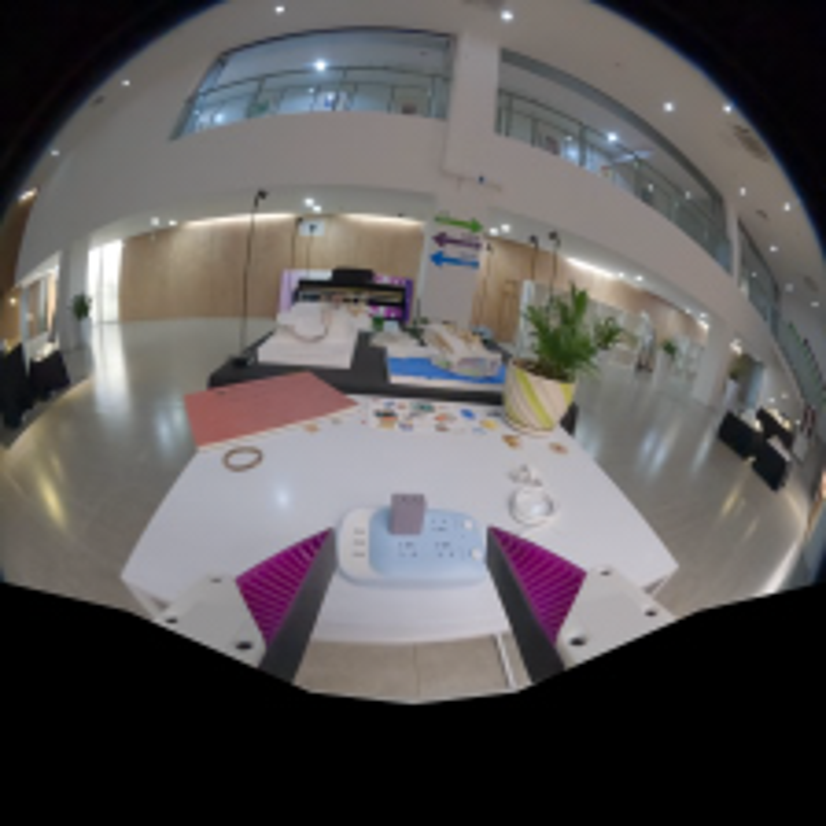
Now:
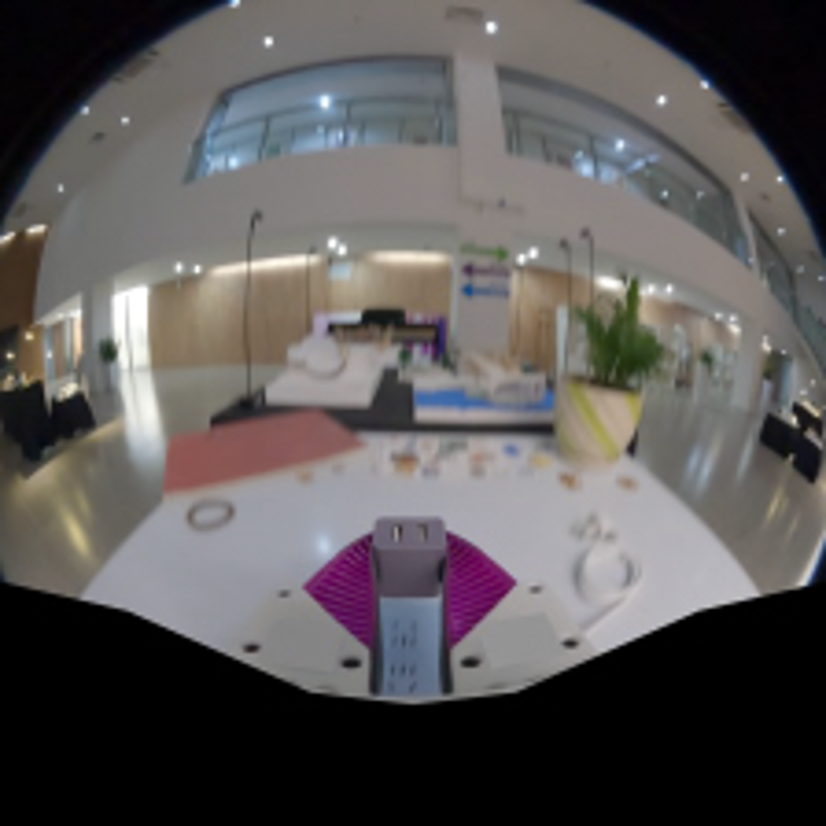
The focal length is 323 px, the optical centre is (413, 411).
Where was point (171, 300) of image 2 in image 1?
[144, 252]
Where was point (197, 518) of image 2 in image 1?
[232, 461]
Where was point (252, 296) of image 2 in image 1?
[224, 250]
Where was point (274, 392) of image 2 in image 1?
[265, 353]
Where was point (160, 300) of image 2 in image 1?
[133, 252]
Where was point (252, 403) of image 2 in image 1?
[245, 363]
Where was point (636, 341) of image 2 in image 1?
[574, 342]
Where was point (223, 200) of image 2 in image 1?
[207, 158]
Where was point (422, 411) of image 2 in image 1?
[395, 376]
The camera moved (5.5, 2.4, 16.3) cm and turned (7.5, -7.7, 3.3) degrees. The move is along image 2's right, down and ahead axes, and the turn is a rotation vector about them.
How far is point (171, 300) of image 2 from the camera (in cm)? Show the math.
In image 1: (144, 252)
Lens distortion: too large to triangulate
Estimated depth ≈ 528.5 cm
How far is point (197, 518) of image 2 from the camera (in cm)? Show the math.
In image 1: (232, 461)
Lens distortion: too large to triangulate
Estimated depth ≈ 34.6 cm
